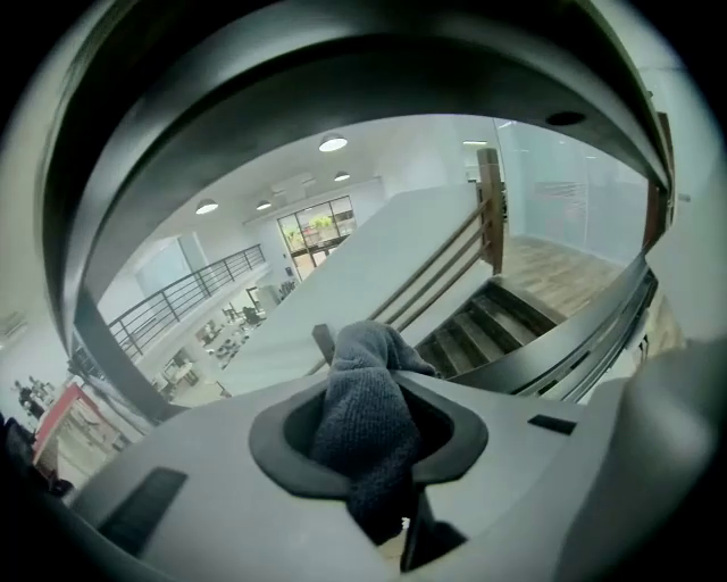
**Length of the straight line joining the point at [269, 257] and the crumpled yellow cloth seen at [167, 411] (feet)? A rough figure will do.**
I'd need a view that shows the crumpled yellow cloth, and this one doesn't.

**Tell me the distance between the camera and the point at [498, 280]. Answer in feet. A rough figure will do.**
5 feet

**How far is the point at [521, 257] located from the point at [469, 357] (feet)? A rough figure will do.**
5 feet

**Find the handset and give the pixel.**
I can't find the handset in this picture.

